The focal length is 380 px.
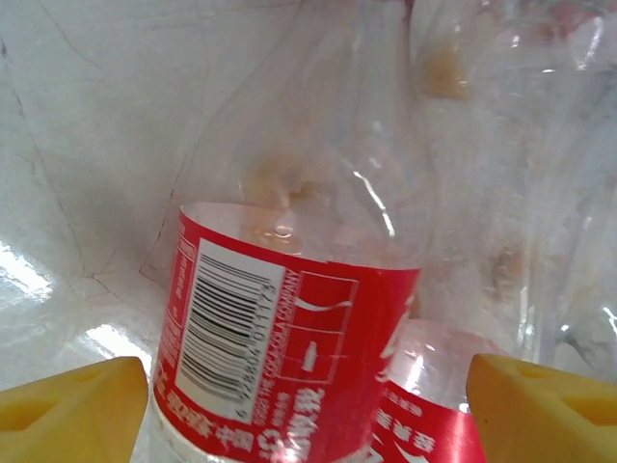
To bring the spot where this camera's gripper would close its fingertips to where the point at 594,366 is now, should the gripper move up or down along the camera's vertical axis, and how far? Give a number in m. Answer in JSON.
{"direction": "down", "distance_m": 0.045}

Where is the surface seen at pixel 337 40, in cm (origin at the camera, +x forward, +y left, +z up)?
(12.1, -1.1, 6.2)

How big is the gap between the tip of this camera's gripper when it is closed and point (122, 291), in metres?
0.063

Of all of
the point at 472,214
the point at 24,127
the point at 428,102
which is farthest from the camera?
the point at 472,214

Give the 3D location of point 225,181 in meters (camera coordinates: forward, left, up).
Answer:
(0.119, 0.024, 0.016)

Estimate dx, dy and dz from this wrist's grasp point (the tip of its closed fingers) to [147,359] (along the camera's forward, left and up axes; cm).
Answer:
(3.2, 5.2, -0.7)

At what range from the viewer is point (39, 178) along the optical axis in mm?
101

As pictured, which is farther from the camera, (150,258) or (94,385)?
(150,258)

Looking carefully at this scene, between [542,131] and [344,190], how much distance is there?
0.321ft

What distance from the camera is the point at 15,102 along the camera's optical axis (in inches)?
3.75

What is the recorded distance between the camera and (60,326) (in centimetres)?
11.2

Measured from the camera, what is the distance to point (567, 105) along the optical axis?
0.165m

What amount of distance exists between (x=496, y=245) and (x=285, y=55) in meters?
0.123

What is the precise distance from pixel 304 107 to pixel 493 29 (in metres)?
0.082

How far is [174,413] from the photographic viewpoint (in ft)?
0.284

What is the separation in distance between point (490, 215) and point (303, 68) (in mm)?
103

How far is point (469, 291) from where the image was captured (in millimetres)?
171

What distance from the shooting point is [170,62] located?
10.5cm

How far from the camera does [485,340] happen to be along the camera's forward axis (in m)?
0.183

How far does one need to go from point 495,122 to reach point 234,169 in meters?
0.107

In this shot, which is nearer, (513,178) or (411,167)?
(411,167)

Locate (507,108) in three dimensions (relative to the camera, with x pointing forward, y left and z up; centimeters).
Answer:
(15.3, -8.3, 5.1)

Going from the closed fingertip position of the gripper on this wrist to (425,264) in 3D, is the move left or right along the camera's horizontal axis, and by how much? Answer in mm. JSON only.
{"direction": "right", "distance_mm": 50}

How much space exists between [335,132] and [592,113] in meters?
0.130

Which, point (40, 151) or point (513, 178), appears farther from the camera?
point (513, 178)

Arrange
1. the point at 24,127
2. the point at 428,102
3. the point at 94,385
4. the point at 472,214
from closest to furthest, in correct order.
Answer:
the point at 94,385 < the point at 24,127 < the point at 428,102 < the point at 472,214

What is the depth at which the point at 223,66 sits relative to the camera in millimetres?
111
